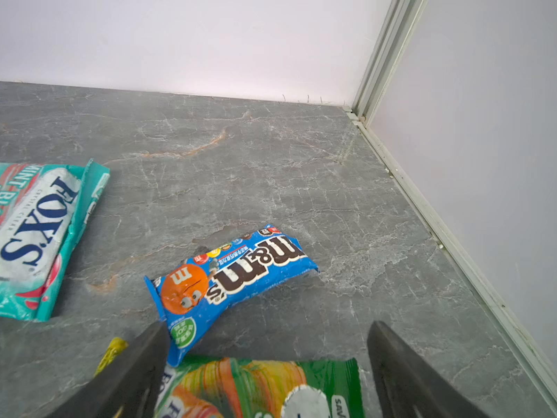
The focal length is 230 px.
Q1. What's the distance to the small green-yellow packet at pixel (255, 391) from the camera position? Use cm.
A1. 12.9 cm

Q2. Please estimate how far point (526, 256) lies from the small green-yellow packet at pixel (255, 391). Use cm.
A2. 29.8 cm

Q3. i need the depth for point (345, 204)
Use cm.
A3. 26.9 cm

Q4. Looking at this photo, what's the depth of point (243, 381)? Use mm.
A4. 130 mm

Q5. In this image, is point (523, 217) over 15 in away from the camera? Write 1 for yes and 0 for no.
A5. 0

